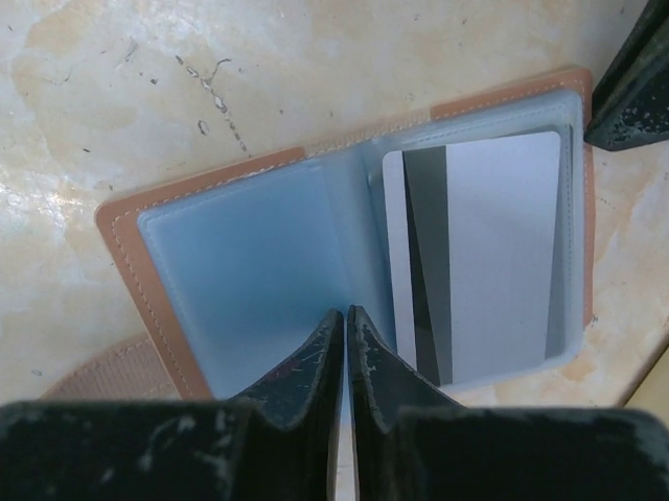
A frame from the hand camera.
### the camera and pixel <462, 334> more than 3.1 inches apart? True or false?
true

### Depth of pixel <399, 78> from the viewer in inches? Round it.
5 inches

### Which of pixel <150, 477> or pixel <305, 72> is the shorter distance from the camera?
pixel <150, 477>

